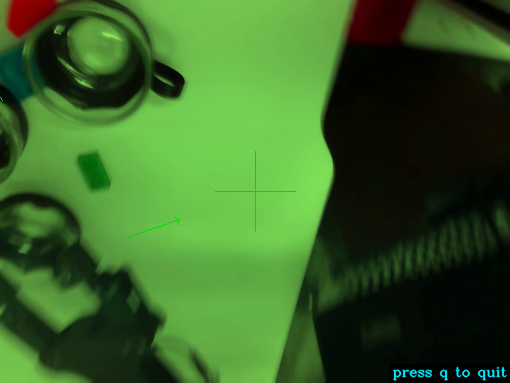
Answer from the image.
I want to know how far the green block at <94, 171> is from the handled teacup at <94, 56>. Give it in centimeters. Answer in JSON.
{"result_cm": 9.9}
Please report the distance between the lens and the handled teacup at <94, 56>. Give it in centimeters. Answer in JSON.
{"result_cm": 34.4}
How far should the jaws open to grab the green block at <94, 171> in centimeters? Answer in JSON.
{"result_cm": 2.0}
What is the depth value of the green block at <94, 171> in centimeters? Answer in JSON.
{"result_cm": 40.1}
